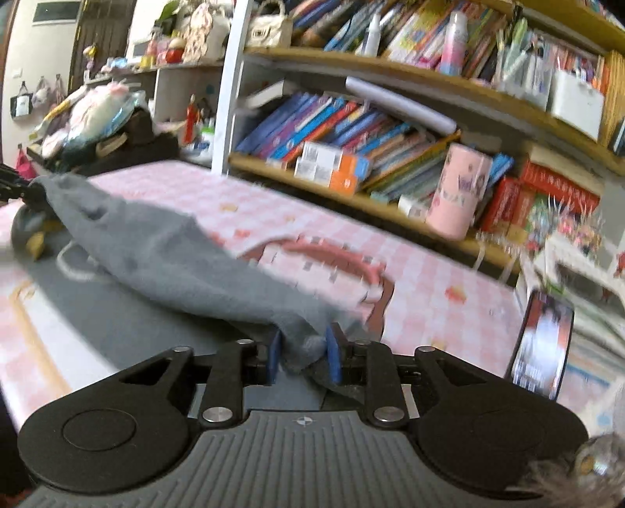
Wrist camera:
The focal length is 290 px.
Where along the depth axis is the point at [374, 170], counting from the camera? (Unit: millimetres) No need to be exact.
Relative to the camera, the point at [374, 170] sits at a depth of 591 millimetres.
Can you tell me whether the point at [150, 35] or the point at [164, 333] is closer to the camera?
Of the point at [150, 35] and the point at [164, 333], the one in front from the camera's view is the point at [164, 333].
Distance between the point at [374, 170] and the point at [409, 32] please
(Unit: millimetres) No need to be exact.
The 3D distance between the point at [374, 170] and the point at [409, 32] comes to 328 millimetres.
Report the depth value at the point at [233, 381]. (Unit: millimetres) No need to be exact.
The point at [233, 381] appears at a camera distance of 70 millimetres.
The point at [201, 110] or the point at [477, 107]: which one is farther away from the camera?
When the point at [201, 110] and the point at [477, 107] are compared by camera distance, the farther is the point at [201, 110].
